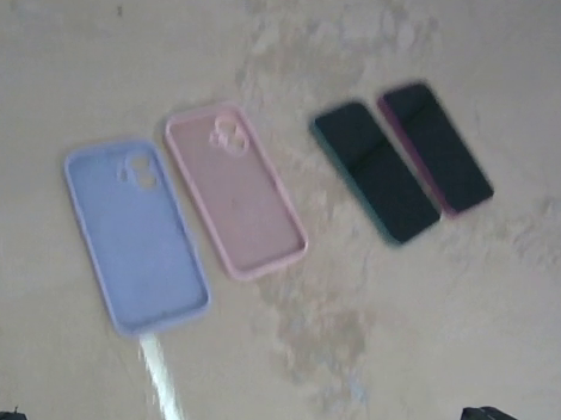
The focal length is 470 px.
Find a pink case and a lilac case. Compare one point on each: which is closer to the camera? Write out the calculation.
Pink case: at (239, 193), depth ≈ 39.9 cm
Lilac case: at (146, 264), depth ≈ 35.6 cm
Comparison: 35.6 < 39.9
Closer to the camera: lilac case
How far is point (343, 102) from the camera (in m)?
0.47
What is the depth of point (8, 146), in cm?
35.6
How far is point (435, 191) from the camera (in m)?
0.46
